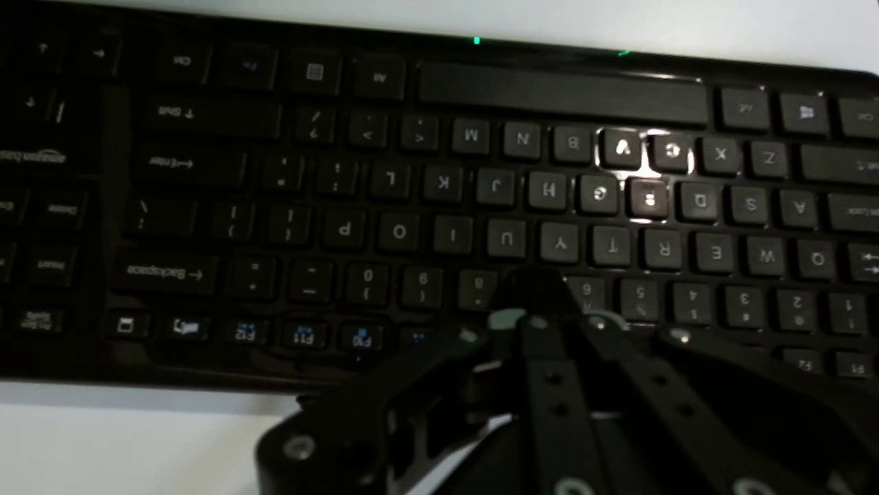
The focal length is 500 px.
Please estimate how far the space bar @ x=633, y=98 lies from the keyboard @ x=285, y=186. Use m. Digits only. Answer: 0.134
Longest side of the space bar @ x=633, y=98 — how long? Use m. Digits only. Answer: 0.110
